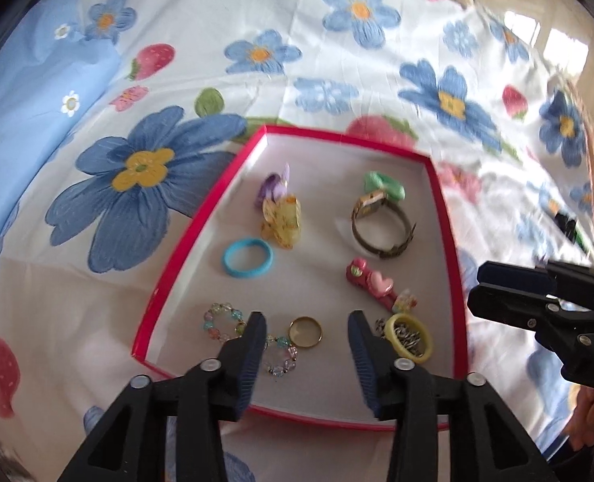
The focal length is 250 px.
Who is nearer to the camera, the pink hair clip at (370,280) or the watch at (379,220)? pink hair clip
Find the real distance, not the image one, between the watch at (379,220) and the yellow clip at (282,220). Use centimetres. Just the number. 9.5
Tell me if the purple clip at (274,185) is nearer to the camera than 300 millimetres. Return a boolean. true
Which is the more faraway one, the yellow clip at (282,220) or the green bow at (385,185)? green bow
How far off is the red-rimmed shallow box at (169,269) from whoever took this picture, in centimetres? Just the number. 16.2
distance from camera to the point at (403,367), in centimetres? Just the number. 7.0
